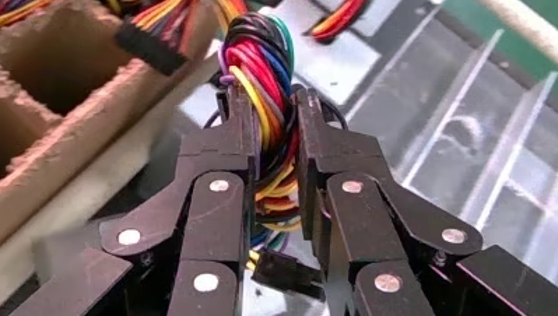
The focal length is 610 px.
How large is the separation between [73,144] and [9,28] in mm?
96

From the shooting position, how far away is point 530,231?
0.610 m

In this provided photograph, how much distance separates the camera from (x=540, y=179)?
642mm

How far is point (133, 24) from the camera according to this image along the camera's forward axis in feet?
1.225

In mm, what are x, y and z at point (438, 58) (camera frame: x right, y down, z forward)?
(171, -109, 667)

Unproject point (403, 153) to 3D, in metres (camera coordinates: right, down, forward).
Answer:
(0.119, -0.006, 0.603)

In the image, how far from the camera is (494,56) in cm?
69.4

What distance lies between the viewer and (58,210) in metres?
0.402

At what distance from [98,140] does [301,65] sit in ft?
0.497

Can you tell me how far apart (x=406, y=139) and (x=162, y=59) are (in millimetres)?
301

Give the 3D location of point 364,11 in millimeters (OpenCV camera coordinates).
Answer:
(59, -103, 428)

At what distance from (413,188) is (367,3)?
8.73 inches

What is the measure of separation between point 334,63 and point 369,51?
0.031 m

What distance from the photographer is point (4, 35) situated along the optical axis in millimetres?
395

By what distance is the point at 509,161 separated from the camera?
1.906 feet

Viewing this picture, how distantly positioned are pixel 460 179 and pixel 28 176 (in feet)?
1.355

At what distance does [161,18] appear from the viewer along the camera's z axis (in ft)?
1.278

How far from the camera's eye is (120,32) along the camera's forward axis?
0.371 meters
